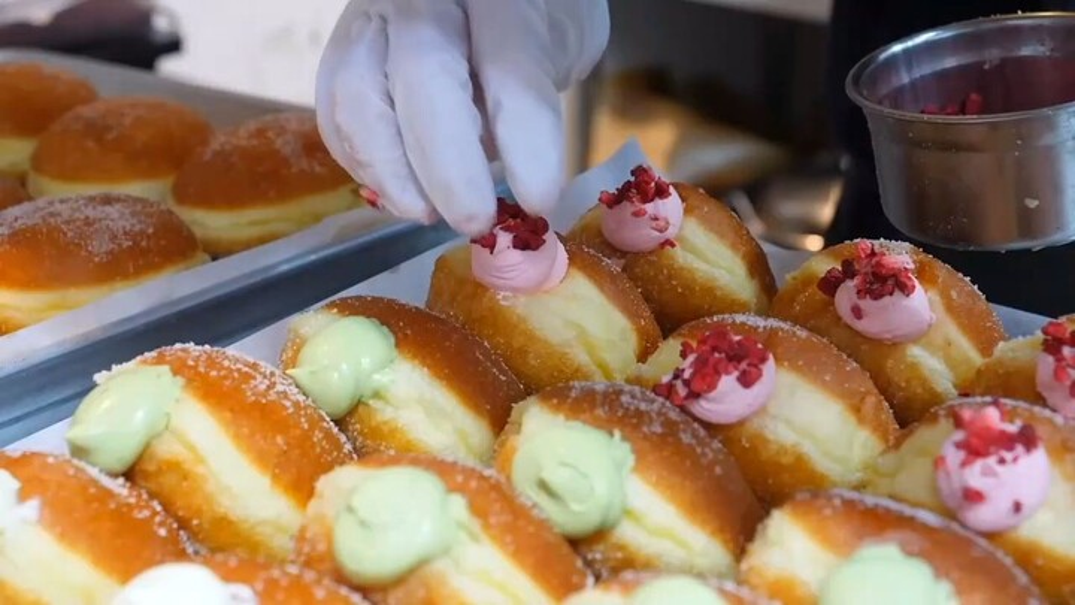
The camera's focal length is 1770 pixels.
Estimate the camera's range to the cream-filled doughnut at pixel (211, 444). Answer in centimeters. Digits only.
62.1
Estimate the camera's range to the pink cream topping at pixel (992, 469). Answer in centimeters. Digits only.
57.2
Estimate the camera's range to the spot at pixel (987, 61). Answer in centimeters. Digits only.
76.4
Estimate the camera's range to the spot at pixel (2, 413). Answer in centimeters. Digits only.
76.3
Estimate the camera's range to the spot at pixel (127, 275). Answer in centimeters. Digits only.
85.3
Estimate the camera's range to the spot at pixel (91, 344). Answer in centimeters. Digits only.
79.4
